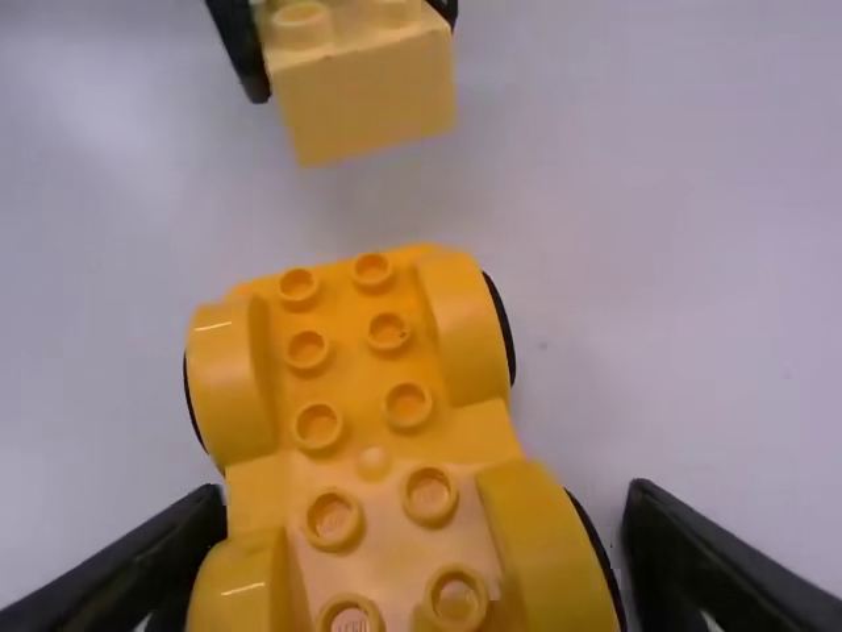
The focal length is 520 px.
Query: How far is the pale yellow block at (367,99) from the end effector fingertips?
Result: The gap is 76 millimeters.
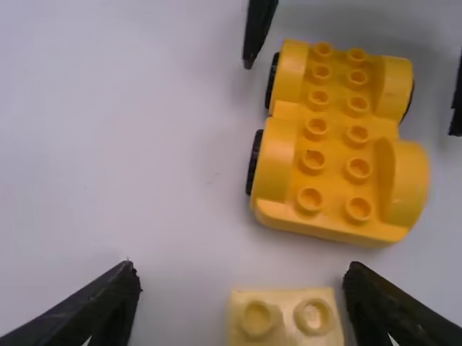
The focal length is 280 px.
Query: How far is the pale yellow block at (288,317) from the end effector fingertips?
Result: The gap is 22 millimeters.
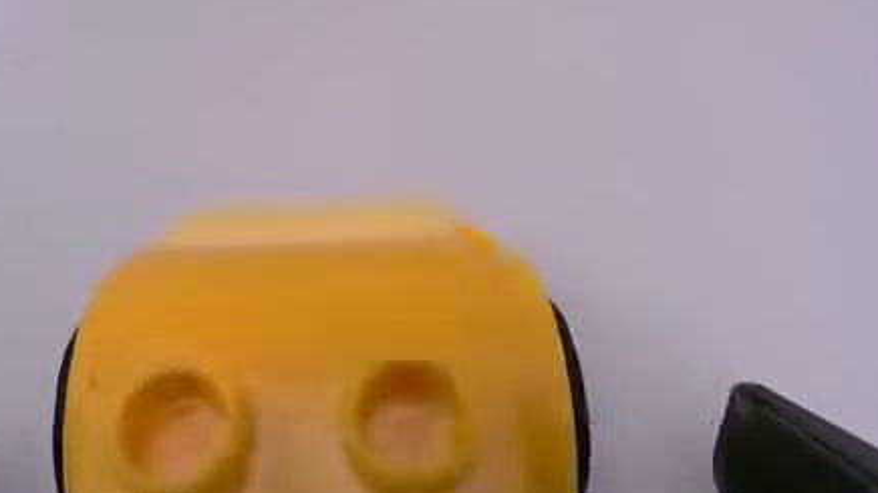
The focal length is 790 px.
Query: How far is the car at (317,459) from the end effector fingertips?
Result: The gap is 20 millimeters.
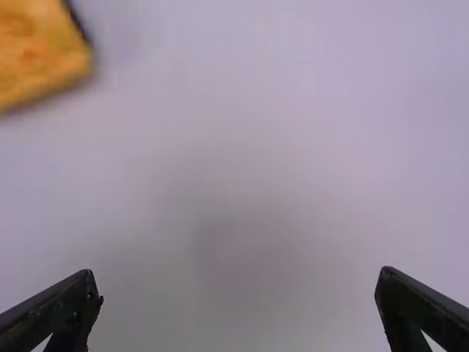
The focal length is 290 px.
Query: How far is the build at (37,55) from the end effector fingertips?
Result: The gap is 116 millimeters.
